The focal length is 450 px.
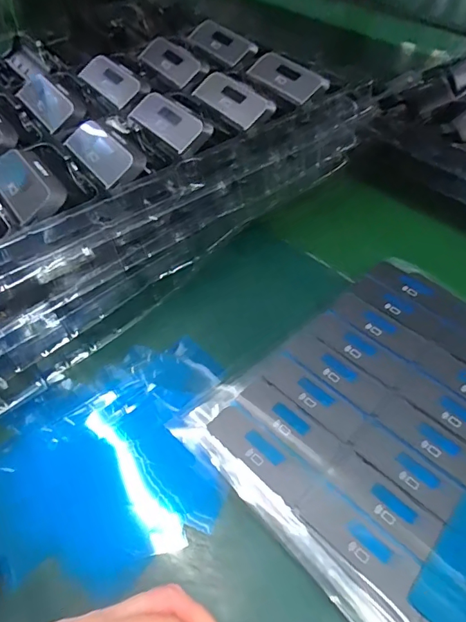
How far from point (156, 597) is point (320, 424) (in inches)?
5.31

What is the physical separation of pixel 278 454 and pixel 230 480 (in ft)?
0.107

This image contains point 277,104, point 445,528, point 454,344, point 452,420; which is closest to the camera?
point 445,528

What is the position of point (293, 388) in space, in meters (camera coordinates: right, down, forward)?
(0.041, 0.052, 0.303)

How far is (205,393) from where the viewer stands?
0.304 metres

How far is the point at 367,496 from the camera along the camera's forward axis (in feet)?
0.853

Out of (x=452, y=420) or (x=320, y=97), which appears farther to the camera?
(x=320, y=97)

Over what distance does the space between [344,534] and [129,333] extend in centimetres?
20.7

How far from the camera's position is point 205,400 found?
29.9cm

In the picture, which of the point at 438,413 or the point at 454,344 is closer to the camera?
the point at 438,413

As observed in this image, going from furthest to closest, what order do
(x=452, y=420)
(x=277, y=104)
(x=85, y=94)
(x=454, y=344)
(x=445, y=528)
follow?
(x=85, y=94), (x=277, y=104), (x=454, y=344), (x=452, y=420), (x=445, y=528)

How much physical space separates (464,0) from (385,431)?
1.287m

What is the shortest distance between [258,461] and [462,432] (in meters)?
0.131

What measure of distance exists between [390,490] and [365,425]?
0.041m

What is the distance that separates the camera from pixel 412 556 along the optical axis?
0.241 m

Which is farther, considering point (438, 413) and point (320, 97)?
point (320, 97)

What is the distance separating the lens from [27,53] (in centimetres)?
43.3

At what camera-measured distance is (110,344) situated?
1.141ft

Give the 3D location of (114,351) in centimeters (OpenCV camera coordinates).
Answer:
(-9.1, 3.1, 34.5)

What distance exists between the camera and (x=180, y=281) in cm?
38.7

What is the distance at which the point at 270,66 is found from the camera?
39.0 cm

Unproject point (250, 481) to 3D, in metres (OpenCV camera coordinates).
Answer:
(0.010, 0.101, 0.267)

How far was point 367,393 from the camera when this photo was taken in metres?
0.302
